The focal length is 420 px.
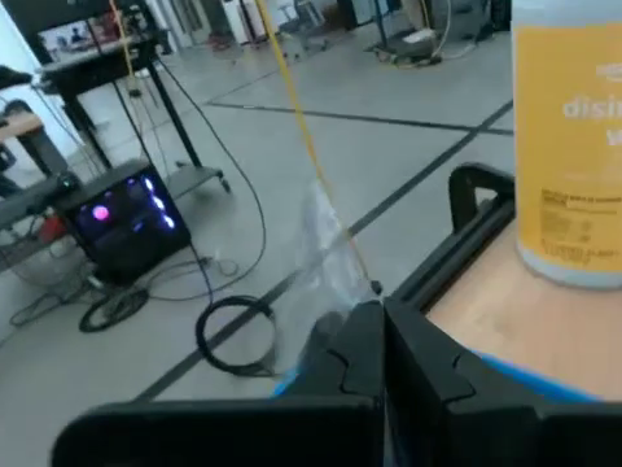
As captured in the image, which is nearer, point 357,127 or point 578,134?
point 578,134

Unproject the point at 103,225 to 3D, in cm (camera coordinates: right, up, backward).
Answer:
(-99.9, 4.1, -209.1)

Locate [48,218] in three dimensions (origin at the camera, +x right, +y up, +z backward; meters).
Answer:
(-1.352, 0.077, -2.256)

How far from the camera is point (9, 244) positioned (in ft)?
7.460

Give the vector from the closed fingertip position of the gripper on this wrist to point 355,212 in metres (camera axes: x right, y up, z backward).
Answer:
(0.207, 0.126, -1.965)

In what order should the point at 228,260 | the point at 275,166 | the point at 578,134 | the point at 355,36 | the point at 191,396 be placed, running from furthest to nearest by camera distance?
the point at 355,36 → the point at 275,166 → the point at 228,260 → the point at 191,396 → the point at 578,134

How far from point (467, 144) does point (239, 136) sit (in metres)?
1.998

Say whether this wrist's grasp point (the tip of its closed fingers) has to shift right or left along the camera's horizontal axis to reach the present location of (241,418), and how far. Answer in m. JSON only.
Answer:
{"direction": "left", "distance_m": 0.024}

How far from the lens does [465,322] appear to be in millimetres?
298

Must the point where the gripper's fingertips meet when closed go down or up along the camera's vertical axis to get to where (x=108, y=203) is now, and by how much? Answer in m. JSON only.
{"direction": "up", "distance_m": 0.167}

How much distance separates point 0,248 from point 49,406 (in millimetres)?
1075

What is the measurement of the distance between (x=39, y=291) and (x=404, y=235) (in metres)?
2.015

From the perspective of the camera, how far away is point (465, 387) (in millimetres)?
60

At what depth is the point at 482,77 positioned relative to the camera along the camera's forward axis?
3101 mm

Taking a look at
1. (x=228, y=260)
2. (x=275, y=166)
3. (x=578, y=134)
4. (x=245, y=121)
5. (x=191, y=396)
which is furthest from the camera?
(x=245, y=121)

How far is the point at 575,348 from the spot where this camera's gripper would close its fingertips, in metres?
0.215

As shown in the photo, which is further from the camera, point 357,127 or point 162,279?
point 357,127

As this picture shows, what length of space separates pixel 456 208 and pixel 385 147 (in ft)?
7.352

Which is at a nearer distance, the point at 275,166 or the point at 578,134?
the point at 578,134

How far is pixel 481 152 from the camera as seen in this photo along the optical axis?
218.1 cm

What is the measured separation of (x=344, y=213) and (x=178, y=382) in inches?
41.94

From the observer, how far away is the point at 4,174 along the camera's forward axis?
7.161 feet

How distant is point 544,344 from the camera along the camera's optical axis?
0.263m

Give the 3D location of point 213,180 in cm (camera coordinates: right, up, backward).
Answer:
(-66.6, 36.1, -294.4)

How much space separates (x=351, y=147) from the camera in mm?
2752

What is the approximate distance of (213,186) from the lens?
288.1cm

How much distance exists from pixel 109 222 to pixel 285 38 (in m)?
4.703
